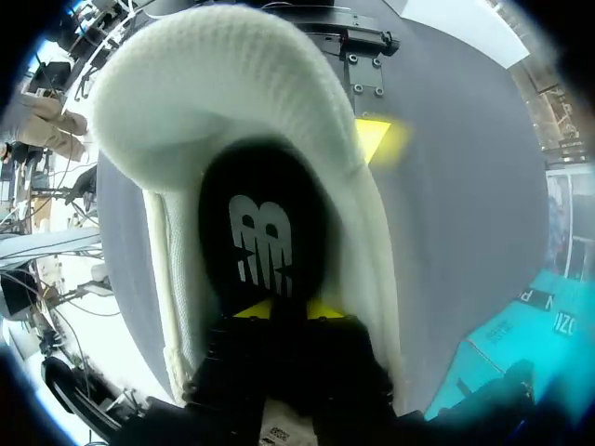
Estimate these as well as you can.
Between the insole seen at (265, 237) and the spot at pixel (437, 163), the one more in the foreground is the insole seen at (265, 237).
